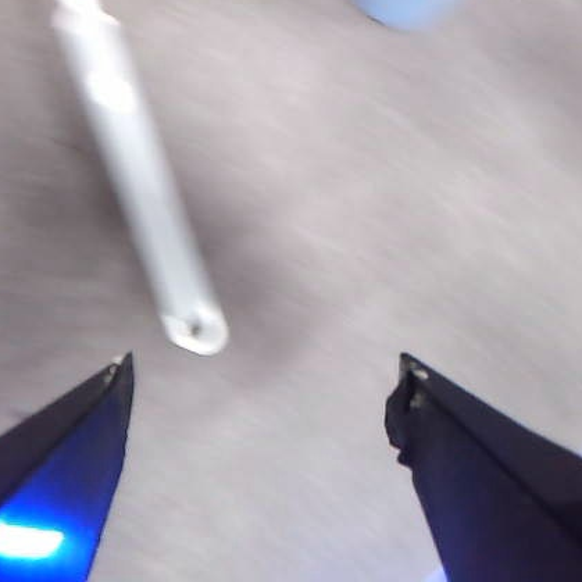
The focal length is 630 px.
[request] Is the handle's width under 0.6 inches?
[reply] no
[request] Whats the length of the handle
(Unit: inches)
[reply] 6.9 inches
